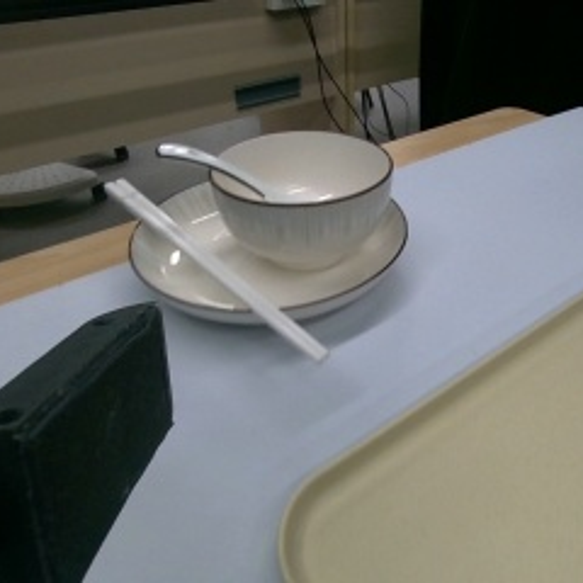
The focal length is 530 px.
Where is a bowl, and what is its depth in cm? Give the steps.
Position in the image: (304, 229)
Edges: (214, 200), (389, 200)
Span in the image = 389 − 214 = 175 px
Actual span ≈ 10.3 cm
Distance from the camera = focal length × actual span / span in the image = 530 × 10.3 / 175 = 31.2 cm
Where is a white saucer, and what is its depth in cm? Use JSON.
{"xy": [290, 285], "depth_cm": 33.8}
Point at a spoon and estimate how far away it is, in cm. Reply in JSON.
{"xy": [168, 151], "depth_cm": 30.9}
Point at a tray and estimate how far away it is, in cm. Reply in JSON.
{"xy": [518, 484], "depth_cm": 22.6}
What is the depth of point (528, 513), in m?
0.215
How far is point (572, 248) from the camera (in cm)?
38.1
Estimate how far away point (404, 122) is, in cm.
223.0
